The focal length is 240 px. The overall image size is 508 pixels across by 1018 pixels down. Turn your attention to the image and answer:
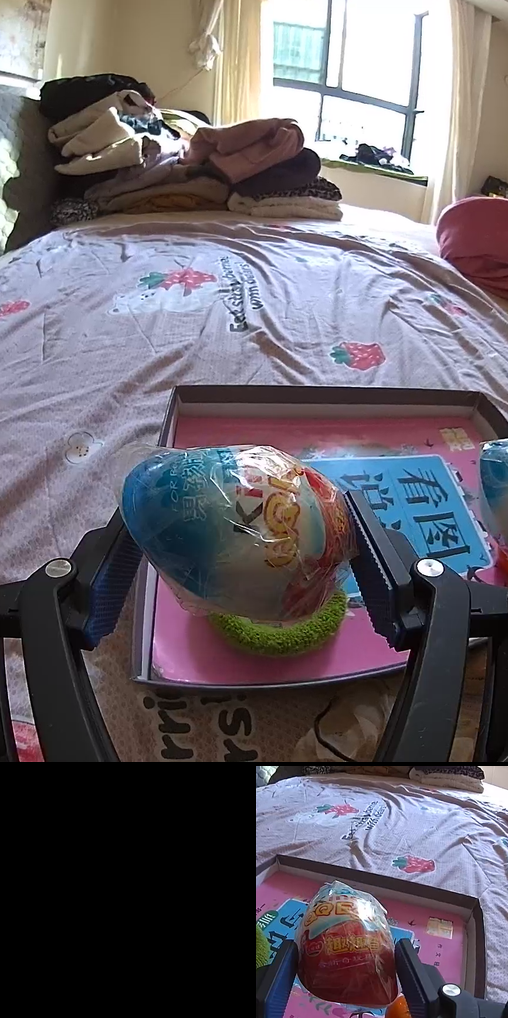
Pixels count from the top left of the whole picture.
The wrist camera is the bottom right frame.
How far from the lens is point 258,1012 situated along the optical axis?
0.066 metres

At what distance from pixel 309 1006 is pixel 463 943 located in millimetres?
173

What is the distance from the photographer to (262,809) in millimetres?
574

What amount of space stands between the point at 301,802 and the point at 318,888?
425 millimetres

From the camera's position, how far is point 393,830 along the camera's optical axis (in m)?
0.498

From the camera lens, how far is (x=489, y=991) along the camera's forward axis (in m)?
0.206

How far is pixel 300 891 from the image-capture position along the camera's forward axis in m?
0.310

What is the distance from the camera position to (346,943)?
107mm

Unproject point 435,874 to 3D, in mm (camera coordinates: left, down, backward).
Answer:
(-87, -27, -379)

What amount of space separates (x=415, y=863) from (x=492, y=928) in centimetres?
17.8

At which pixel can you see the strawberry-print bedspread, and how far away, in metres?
(427,828), 0.523 metres

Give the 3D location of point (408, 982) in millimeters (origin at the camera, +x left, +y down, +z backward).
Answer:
(-12, 37, -94)

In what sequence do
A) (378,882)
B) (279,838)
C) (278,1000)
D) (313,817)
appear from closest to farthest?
(278,1000)
(378,882)
(279,838)
(313,817)

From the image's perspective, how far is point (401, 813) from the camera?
582 mm

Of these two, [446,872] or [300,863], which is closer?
[300,863]

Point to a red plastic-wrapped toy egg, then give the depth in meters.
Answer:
(345,945), 0.106 meters

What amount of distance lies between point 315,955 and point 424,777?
1.119m

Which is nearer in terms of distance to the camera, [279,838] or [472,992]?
[472,992]

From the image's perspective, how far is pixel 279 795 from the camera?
0.676 m
